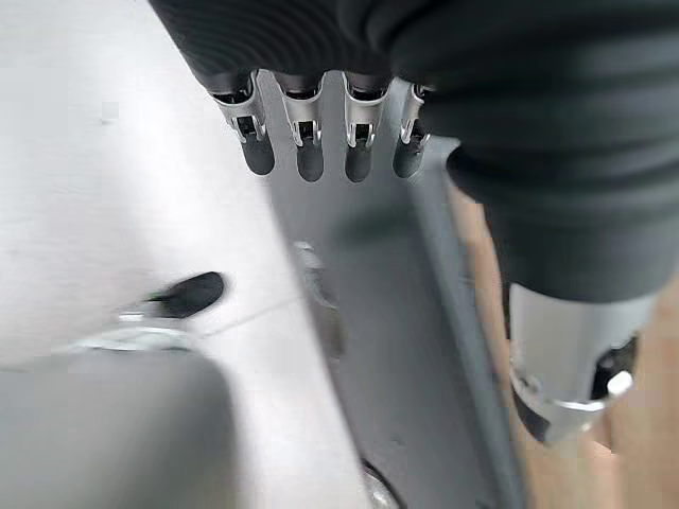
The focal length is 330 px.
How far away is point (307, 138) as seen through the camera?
16.4 centimetres

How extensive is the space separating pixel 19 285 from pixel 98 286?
0.313 feet

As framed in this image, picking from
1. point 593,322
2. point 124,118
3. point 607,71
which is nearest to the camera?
point 607,71

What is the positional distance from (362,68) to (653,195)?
0.207 feet

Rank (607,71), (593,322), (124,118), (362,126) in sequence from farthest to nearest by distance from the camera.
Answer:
(124,118) > (362,126) > (593,322) > (607,71)

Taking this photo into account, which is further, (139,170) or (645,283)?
(139,170)

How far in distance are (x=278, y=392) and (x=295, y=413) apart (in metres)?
0.055

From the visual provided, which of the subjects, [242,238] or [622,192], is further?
[242,238]

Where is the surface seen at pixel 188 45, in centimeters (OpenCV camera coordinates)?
(-3.7, -5.3, 7.8)

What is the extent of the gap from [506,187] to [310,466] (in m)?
0.717

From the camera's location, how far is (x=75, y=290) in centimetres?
50.6

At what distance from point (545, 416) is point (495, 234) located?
4.7 centimetres

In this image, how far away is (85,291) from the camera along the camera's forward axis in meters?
0.511

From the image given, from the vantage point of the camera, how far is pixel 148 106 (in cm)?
56.4

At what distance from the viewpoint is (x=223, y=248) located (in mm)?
595

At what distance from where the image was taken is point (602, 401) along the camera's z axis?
72 mm

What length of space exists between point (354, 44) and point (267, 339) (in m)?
0.598

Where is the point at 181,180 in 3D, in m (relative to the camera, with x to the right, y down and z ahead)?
(-0.281, -0.157, 0.573)

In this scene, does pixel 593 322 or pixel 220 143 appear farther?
pixel 220 143

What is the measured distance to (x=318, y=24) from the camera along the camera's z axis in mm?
65

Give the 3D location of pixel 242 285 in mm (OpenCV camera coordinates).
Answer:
(-189, 24, 607)

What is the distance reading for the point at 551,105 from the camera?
45mm

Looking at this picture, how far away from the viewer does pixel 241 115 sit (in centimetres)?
13.4
